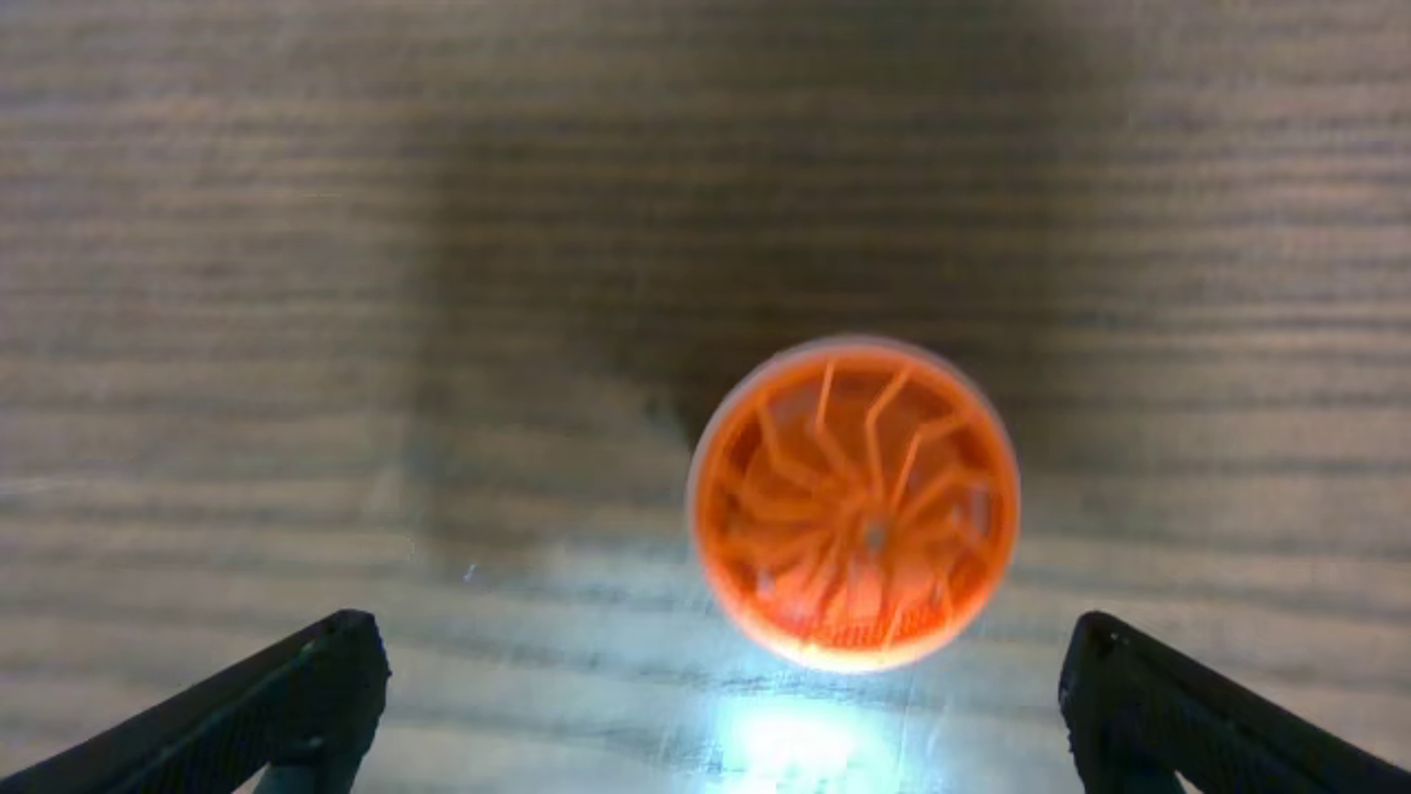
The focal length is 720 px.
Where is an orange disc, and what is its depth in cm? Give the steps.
Location: (854, 470)
Edges: (854, 338), (854, 671)
Span in the image = 671 - 338 = 333 px
Physical span ≈ 5.3 cm
Distance = focal length · physical span / span in the image = 720 · 5.3 / 333 = 11.5 cm
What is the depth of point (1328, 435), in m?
0.132
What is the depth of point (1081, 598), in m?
0.136
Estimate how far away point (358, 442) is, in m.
0.138
